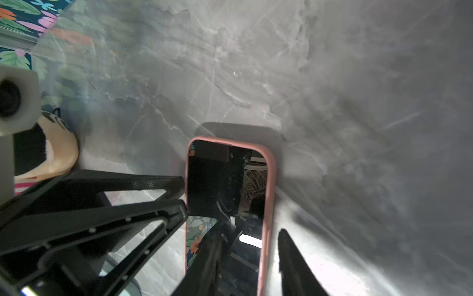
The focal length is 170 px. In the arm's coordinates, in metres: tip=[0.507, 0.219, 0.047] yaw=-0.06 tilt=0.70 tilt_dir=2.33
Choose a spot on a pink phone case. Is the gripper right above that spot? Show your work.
Pink phone case: at (260, 148)
Where the gripper would land: (244, 237)
Gap right in the picture: about 0.004 m
Gap up in the picture: about 0.046 m
Picture right, in the arm's axes = (cos(yaw), sin(yaw)) = (cos(-0.06), sin(-0.06)) = (0.998, -0.060)
Picture up, in the arm's axes = (-sin(yaw), cos(yaw)) = (0.060, 0.998)
Move = gap right * picture right + gap up * picture up = 0.004 * (0.998, -0.060) + 0.046 * (0.060, 0.998) = (0.007, 0.046) m
Goal = tip + move = (0.507, 0.219) + (0.007, 0.046) = (0.514, 0.265) m
Length of the move = sqrt(0.007^2 + 0.046^2) = 0.047 m
Lined up (within 0.02 m)? 0.047 >= 0.02, so no
